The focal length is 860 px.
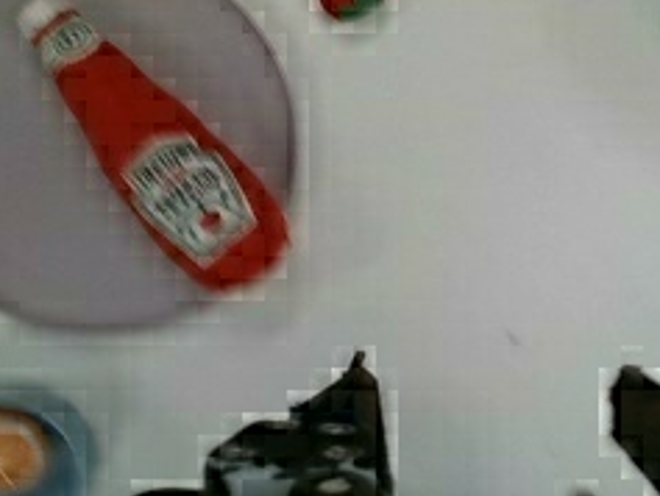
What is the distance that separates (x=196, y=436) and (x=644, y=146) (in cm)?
34.0

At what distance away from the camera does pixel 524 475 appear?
54.6 centimetres

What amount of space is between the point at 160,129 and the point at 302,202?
0.350 ft

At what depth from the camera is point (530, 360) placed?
1.788 ft

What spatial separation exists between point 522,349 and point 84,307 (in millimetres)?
277

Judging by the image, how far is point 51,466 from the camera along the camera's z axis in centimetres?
53.7

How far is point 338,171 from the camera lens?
0.554 meters

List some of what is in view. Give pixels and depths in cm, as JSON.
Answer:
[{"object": "ketchup", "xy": [162, 174], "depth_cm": 49.1}]

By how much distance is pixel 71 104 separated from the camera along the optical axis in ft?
1.677

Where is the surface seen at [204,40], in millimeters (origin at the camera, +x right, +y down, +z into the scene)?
(-78, -129, 535)

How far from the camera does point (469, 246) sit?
1.792 ft

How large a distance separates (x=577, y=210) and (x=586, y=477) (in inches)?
6.68

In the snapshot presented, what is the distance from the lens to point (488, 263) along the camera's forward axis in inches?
21.46

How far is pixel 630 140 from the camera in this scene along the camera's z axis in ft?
1.791

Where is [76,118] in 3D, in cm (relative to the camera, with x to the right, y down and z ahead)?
(-15.3, -7.8, 51.9)
